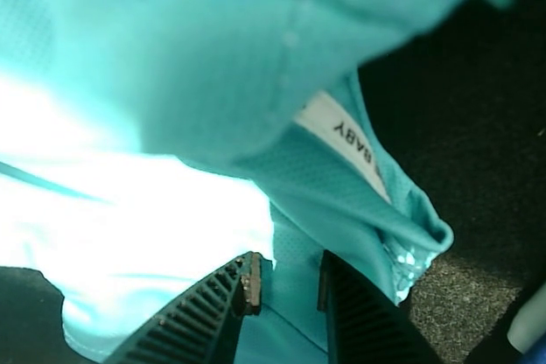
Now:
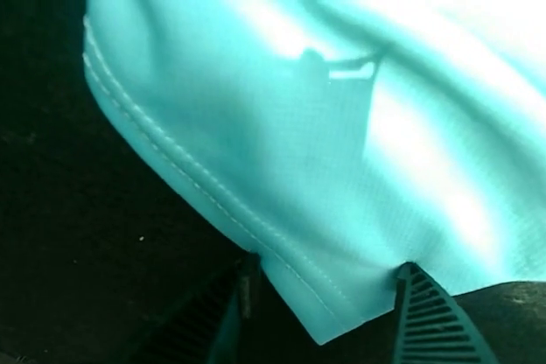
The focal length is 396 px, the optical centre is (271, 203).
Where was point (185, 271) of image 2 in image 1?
out of view
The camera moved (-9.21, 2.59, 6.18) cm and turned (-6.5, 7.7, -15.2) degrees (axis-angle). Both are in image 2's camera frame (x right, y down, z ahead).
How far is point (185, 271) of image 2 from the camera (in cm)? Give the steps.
Same point in image 1: out of view, so can't triangulate
Depth by eye: about 14.1 cm
